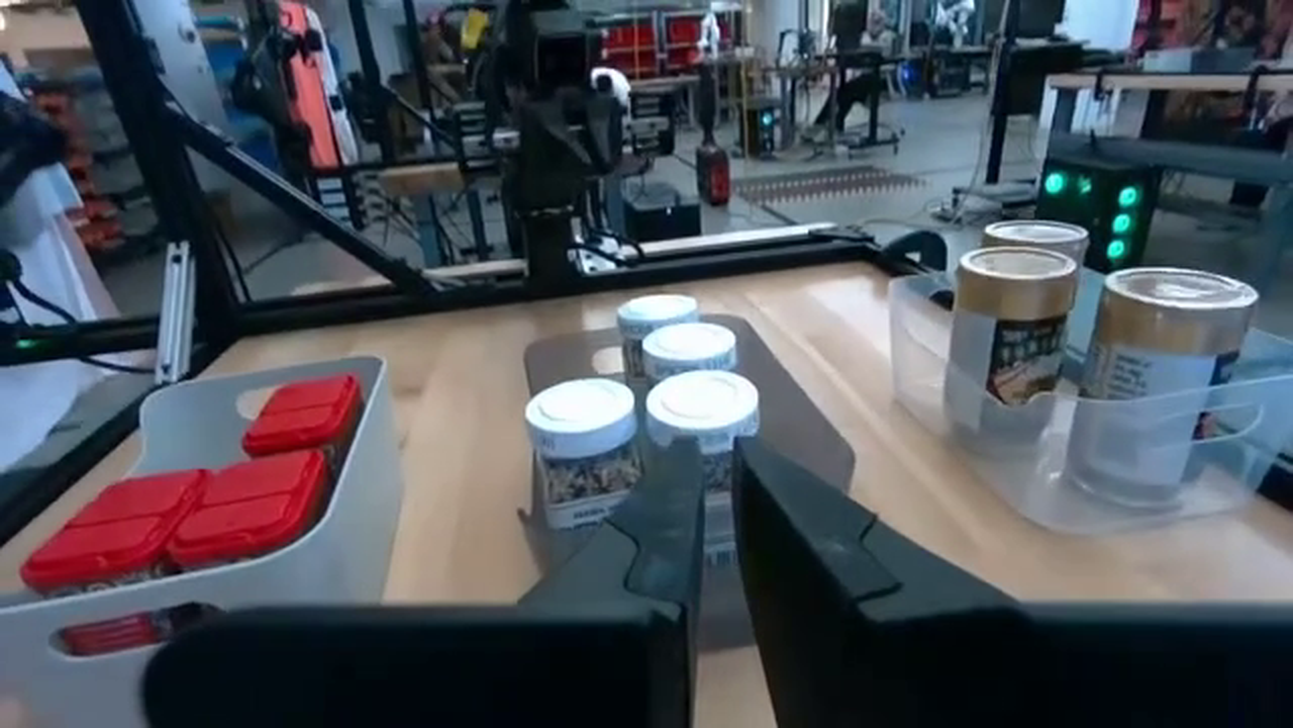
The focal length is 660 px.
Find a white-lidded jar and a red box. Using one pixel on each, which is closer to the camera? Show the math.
White-lidded jar: pixel (580, 421), depth ≈ 25.7 cm
Red box: pixel (308, 421), depth ≈ 33.4 cm
Compare the depths: 25.7 < 33.4
Closer: white-lidded jar
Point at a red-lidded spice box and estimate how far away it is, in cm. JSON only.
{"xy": [263, 504], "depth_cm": 27.3}
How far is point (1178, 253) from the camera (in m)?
2.93
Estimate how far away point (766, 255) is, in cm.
79.0
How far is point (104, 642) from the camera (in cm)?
25.3
